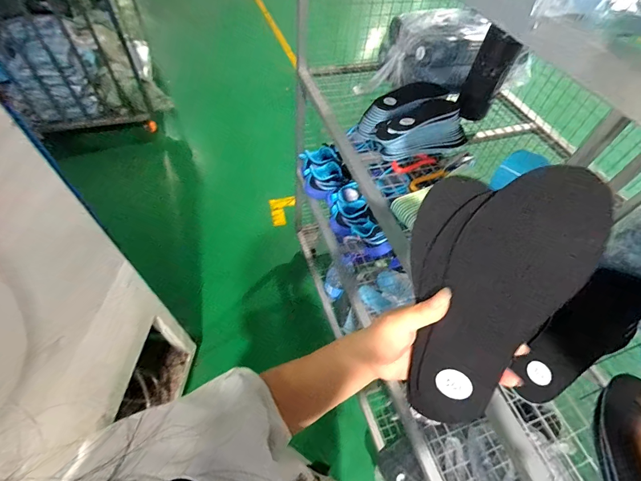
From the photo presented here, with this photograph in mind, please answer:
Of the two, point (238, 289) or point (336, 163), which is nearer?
point (336, 163)

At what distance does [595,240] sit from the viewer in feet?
0.678

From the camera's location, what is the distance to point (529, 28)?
0.864 feet

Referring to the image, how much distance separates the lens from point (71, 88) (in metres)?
1.710

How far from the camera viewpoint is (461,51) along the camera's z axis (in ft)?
2.510

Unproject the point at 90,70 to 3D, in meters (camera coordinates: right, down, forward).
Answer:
(-1.290, -0.951, 1.804)

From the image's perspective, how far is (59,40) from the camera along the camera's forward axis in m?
1.638

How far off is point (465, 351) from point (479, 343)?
1.4 centimetres

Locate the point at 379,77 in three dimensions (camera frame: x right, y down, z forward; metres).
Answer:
(0.153, -0.423, 0.835)

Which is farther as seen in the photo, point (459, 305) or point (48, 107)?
point (48, 107)

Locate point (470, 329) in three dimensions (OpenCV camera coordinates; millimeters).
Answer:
(118, 70, 254)

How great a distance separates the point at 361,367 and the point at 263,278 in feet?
3.997

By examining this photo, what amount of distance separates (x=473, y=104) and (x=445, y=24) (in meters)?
0.213

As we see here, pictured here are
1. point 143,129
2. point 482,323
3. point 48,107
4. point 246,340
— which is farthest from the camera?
point 143,129

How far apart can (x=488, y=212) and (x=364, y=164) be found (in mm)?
484

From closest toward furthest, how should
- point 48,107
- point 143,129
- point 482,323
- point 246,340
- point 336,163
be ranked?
point 482,323, point 336,163, point 246,340, point 48,107, point 143,129

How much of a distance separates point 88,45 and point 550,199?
233.7 centimetres

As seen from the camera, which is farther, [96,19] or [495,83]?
[96,19]

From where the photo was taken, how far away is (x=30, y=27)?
5.031 ft

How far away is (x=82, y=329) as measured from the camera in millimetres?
607

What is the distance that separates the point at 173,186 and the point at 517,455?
210.2 cm

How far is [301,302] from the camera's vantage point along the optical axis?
142.2 cm

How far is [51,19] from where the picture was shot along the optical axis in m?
1.611
